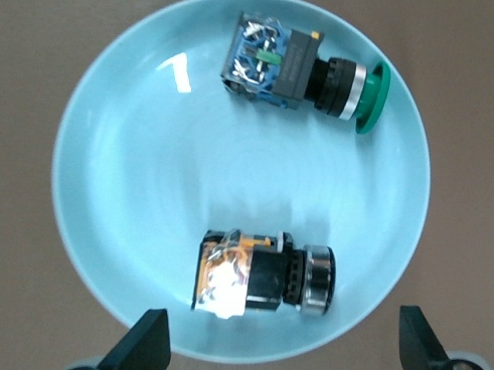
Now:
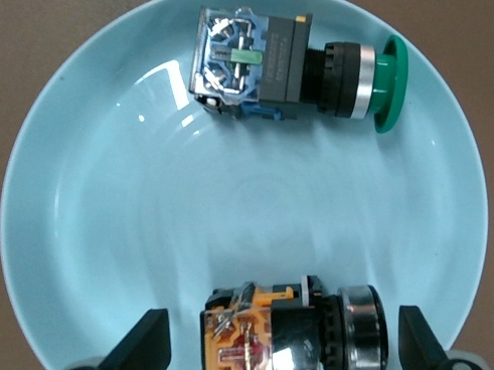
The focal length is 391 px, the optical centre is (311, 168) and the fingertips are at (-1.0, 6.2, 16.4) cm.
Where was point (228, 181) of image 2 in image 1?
[234, 149]
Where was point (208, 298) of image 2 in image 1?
[205, 234]
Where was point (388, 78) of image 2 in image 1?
[372, 94]
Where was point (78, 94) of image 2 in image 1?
[129, 58]
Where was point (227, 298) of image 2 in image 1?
[220, 236]
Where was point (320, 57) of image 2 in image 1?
[324, 67]
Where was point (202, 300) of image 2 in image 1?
[200, 235]
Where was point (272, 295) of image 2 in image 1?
[254, 241]
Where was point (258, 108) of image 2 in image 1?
[269, 97]
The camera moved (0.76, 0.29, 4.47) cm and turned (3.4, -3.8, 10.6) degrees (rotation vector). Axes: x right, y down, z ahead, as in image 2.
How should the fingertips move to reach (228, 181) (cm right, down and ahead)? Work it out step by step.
Same point in image 1: (234, 149)
Lens distortion: small
Corrected for the turn = (234, 149) rotated by (-3.4, 3.8, -10.6) degrees = (260, 184)
Shift in x = 260 − 228 = 32 px
Pixels from centre = 260 − 311 = -51 px
Depth = (focal length × move right − pixels from centre × move ahead) ÷ shift = (391 × 0.76 − (-51) × 4.47) ÷ 32 = (297.16 − (-227.97)) ÷ 32 = 525.13 ÷ 32 = 16.4 cm
Right of the camera = (x − centre x) × depth ÷ focal length = (228 − 311) × 16.4 ÷ 391 = -3.5 cm
Down from the camera = (y − centre y) × depth ÷ focal length = (181 − 168) × 16.4 ÷ 391 = 0.5 cm
From the fingertips = (right, down, depth) − fingertips = (-3.5, 0.5, 16.4) − (-1.0, 6.2, 16.4) = (-2.5, -5.7, 0.0) cm
Between the fingers? no
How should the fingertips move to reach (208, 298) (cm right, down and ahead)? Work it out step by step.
Same point in image 1: (205, 234)
Lens distortion: small
Corrected for the turn = (205, 234) rotated by (-3.4, 3.8, -10.6) degrees = (247, 273)
Shift in x = 247 − 208 = 39 px
Pixels from centre = 247 − 311 = -64 px
Depth = (focal length × move right − pixels from centre × move ahead) ÷ shift = (391 × 0.76 − (-64) × 4.47) ÷ 39 = (297.16 − (-286.08)) ÷ 39 = 583.24 ÷ 39 = 15.0 cm
Right of the camera = (x − centre x) × depth ÷ focal length = (208 − 311) × 15.0 ÷ 391 = -4.0 cm
Down from the camera = (y − centre y) × depth ÷ focal length = (298 − 168) × 15.0 ÷ 391 = 5.0 cm
From the fingertips = (right, down, depth) − fingertips = (-4.0, 5.0, 15.0) − (-1.0, 6.2, 16.4) = (-3.0, -1.2, -1.4) cm
Between the fingers? maybe
